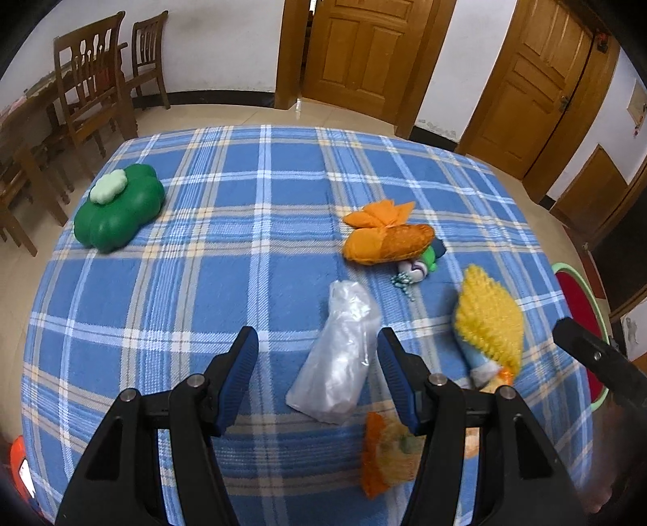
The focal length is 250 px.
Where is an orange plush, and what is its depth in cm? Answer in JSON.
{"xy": [383, 238], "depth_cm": 14.7}
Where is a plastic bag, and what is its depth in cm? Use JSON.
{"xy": [326, 388], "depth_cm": 10.3}
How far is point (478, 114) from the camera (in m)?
1.20
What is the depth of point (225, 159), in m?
0.22
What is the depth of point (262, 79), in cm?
134.7
